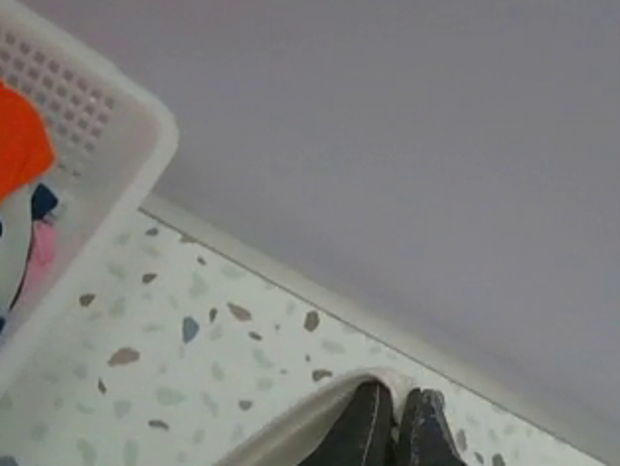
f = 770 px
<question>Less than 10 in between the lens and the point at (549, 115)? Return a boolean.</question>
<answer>false</answer>
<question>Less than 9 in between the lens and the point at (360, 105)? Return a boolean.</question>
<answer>false</answer>
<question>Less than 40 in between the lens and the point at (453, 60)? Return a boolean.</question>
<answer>true</answer>
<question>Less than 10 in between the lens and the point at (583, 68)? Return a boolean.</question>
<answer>false</answer>
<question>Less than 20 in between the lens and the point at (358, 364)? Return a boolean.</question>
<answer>false</answer>
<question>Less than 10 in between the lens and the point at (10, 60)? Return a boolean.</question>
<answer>false</answer>
